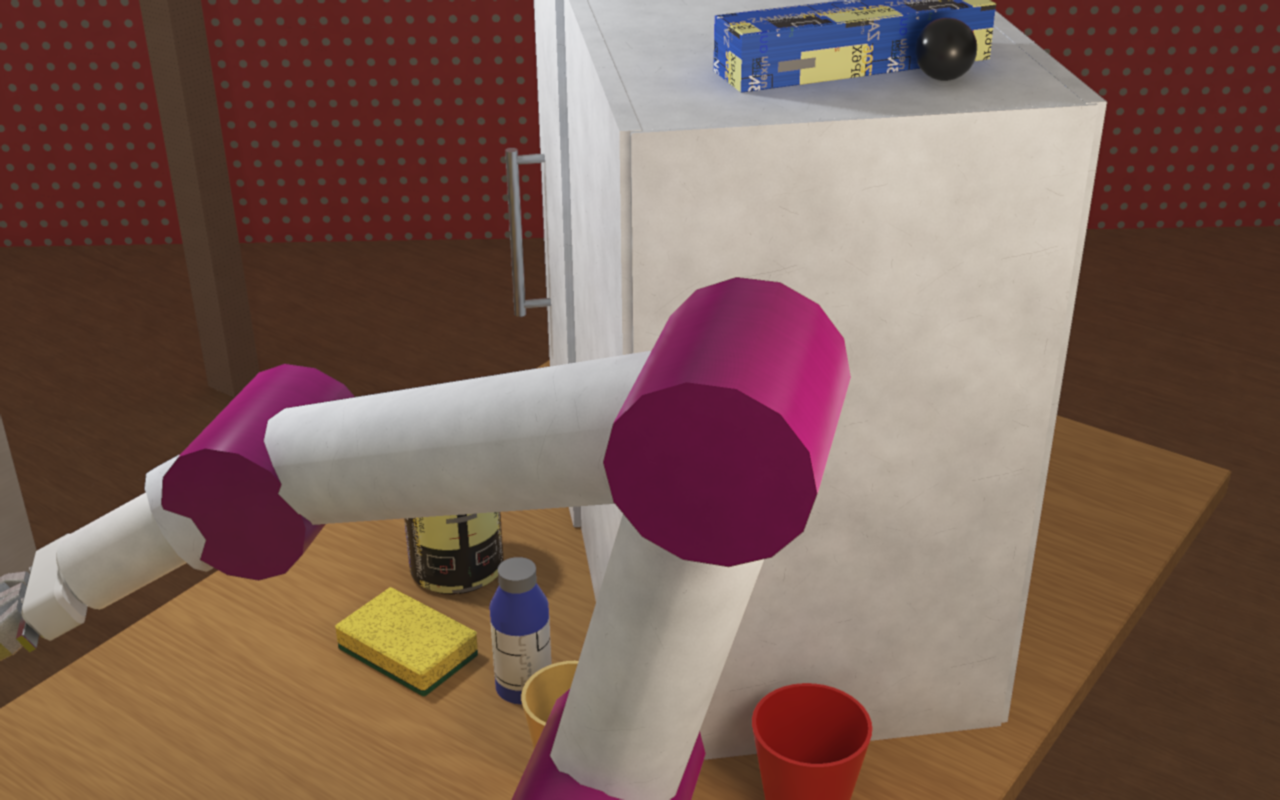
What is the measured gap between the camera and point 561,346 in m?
1.38

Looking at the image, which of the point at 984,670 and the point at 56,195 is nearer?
the point at 984,670

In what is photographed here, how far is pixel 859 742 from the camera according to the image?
3.630 ft

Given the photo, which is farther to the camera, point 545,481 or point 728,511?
point 545,481

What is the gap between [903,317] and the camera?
993mm

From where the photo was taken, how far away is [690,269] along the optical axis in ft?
3.12

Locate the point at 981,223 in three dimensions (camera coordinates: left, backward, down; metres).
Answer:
(-0.220, -0.966, -0.114)

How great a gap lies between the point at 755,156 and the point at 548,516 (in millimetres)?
619

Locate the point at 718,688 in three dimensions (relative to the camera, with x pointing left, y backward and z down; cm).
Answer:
(-6.0, -113.7, 21.9)

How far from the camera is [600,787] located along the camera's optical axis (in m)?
0.82

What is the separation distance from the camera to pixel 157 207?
4.05m

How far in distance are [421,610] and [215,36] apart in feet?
9.51

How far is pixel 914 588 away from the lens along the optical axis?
111.5 cm

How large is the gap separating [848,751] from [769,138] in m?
0.48

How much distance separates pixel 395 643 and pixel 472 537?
0.12m

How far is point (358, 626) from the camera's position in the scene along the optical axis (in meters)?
1.27

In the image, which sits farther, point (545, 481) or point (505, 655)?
point (505, 655)
